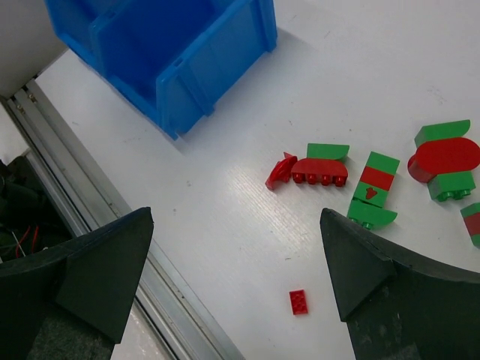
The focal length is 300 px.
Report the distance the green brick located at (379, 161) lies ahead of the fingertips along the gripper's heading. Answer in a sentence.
Along the tool axis, the green brick located at (379, 161) sits beyond the tool tip by 14.1 centimetres.

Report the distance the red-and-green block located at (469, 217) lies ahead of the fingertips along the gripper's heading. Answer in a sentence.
Along the tool axis, the red-and-green block located at (469, 217) sits beyond the tool tip by 8.3 centimetres.

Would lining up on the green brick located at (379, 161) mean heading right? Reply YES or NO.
YES

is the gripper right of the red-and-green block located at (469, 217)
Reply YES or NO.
NO

